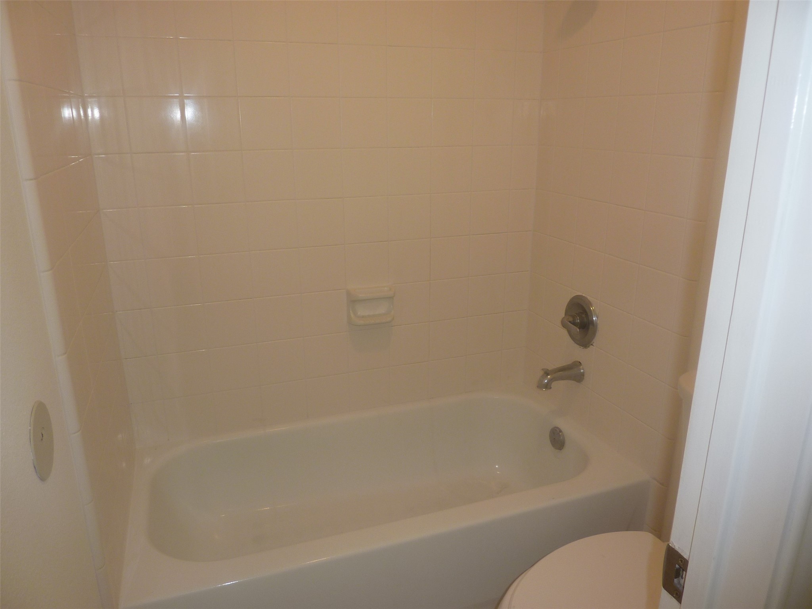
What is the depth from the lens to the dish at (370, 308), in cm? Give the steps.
Opposite edges: (347, 304), (393, 304)
True size parallel to the image plane ≈ 15.8 cm
Size in the image = 393 - 347 = 46 px
Focal length ≈ 590 px
Depth = focal length × true size / size in the image = 590 × 15.8 / 46 = 202.7 cm
